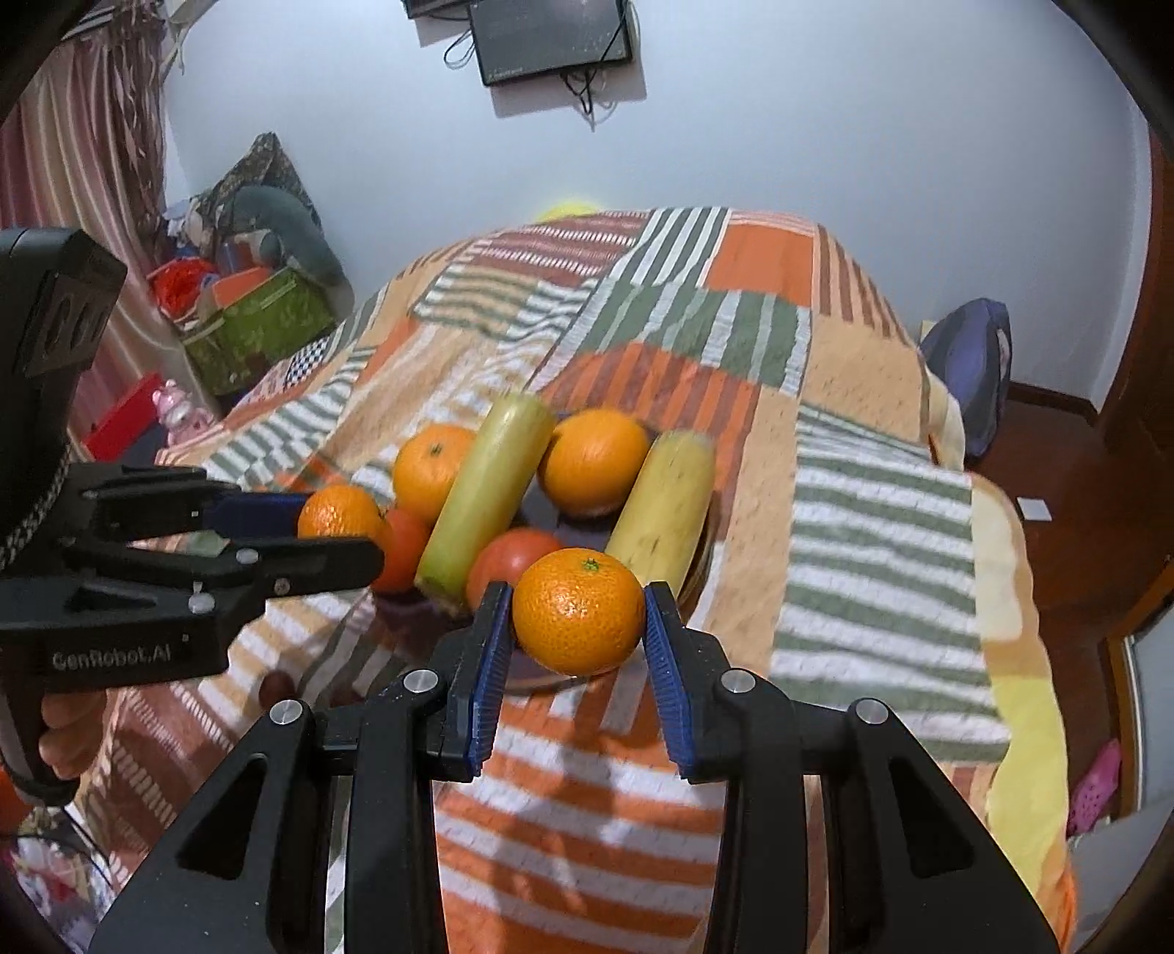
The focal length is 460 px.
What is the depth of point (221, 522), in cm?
13.0
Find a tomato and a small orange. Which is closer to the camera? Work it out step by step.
Tomato: at (507, 558), depth ≈ 18.8 cm
Small orange: at (577, 604), depth ≈ 10.1 cm
Compare the depths: 10.1 < 18.8
Answer: small orange
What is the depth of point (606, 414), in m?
0.241
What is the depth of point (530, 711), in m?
0.179
